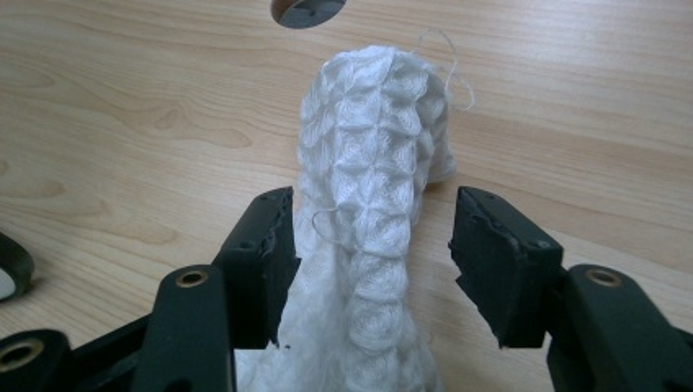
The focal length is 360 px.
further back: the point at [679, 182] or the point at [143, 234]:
the point at [143, 234]
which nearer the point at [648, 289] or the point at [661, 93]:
the point at [648, 289]
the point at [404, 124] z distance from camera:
80 millimeters
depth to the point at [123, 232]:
177 millimeters
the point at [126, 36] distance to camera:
242 millimeters
